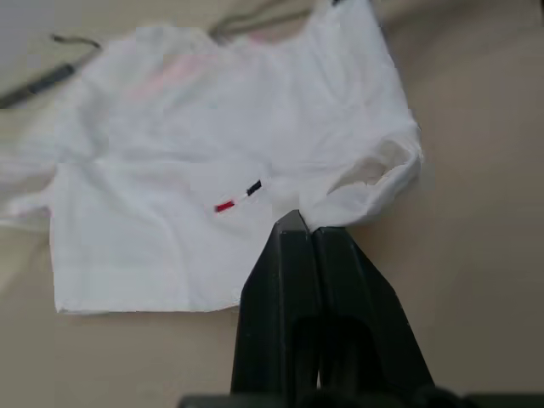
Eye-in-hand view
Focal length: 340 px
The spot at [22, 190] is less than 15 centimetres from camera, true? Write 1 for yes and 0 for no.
0
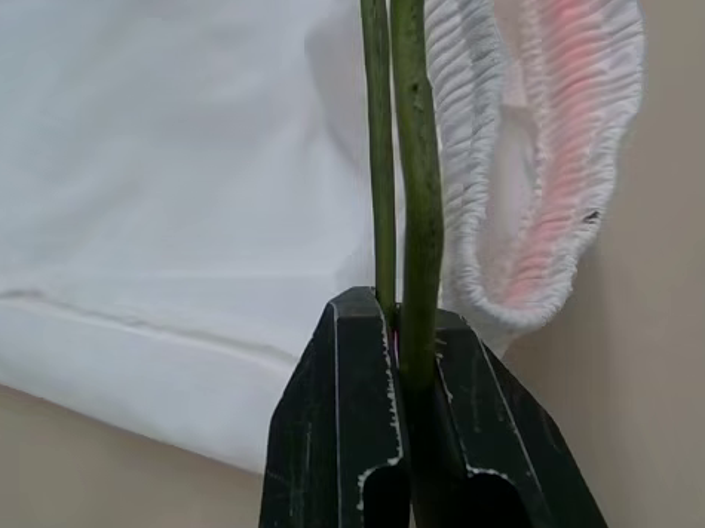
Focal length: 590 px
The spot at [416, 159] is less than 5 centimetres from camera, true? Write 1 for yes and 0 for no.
0
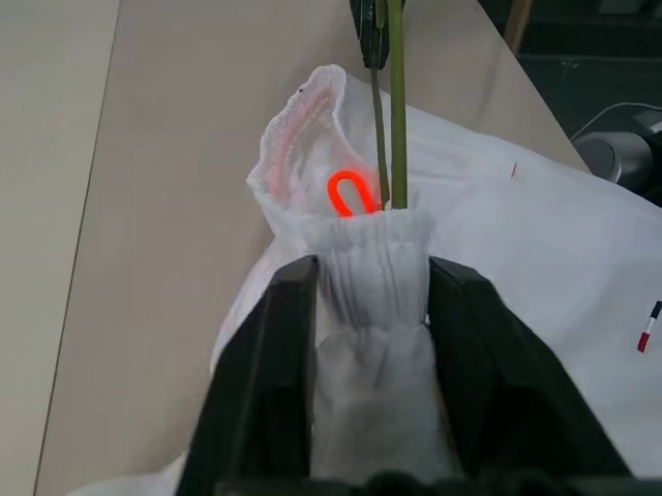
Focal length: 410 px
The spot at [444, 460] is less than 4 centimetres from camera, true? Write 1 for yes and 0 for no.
0
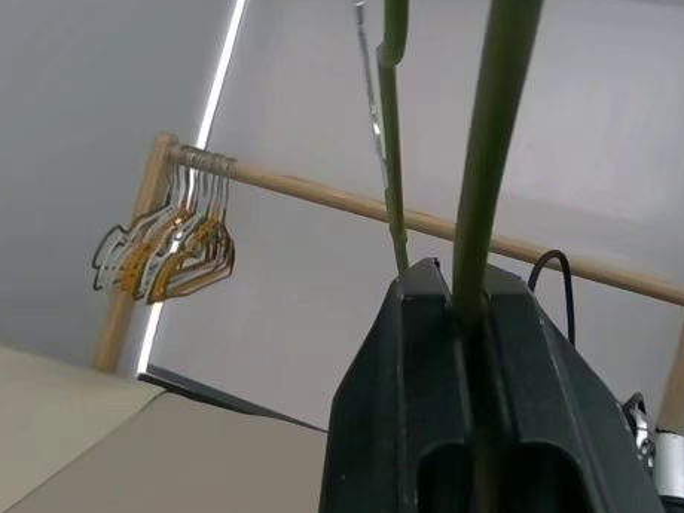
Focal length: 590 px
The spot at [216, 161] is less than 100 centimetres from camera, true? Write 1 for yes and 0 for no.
1
